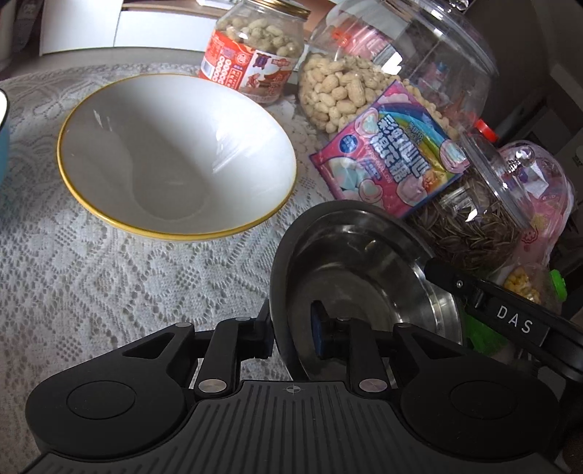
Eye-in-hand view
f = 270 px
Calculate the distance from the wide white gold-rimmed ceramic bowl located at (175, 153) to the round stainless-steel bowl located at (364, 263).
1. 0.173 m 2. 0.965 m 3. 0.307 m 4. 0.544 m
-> 1.
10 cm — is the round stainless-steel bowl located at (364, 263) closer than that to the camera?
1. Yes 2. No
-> 2.
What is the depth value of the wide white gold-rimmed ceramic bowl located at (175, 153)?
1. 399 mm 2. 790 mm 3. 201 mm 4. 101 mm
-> 3.
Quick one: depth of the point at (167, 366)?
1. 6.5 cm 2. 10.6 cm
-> 1.
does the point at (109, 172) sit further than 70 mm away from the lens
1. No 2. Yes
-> 2.
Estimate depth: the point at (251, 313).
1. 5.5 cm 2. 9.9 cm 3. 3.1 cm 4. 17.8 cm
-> 4.
